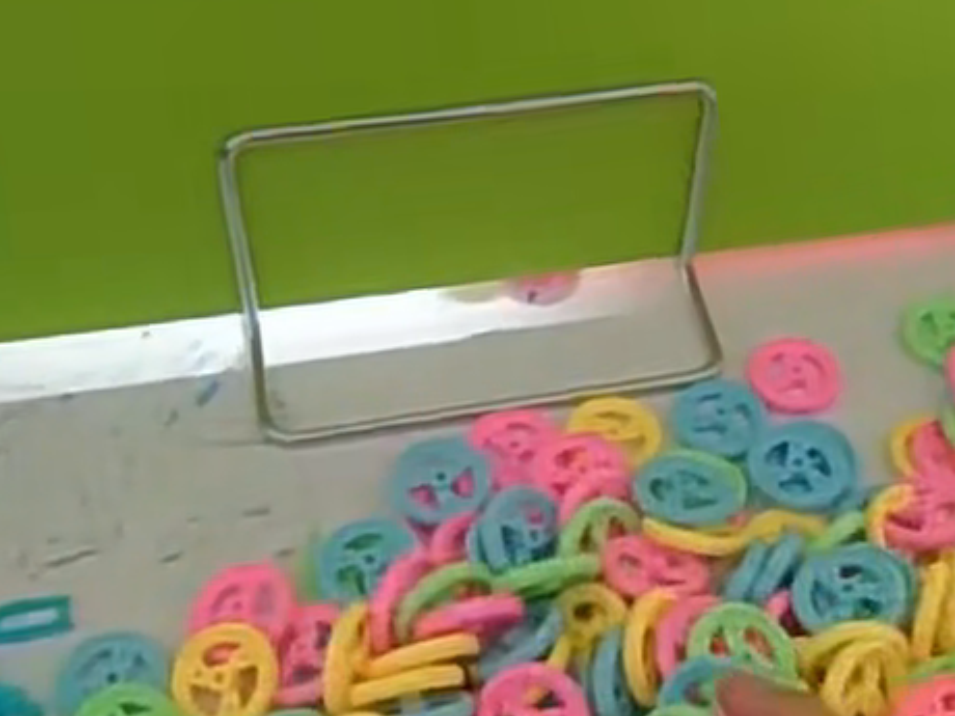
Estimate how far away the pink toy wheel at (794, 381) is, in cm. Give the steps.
Endpoints: (745, 376), (842, 376)
Actual size ≈ 3.1 cm
Size in pixels = 842 − 745 = 97 px
Focal length ≈ 1520 px
Depth = focal length × actual size ÷ size in pixels = 1520 × 3.1 ÷ 97 = 48.6 cm
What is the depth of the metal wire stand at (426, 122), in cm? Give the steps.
Endpoints: (232, 286), (701, 232)
Actual size ≈ 14.4 cm
Size in pixels = √((701 − 232)² + (286 − 232)²) = 472 px
Depth = focal length × actual size ÷ size in pixels = 1520 × 14.4 ÷ 472 = 46.4 cm
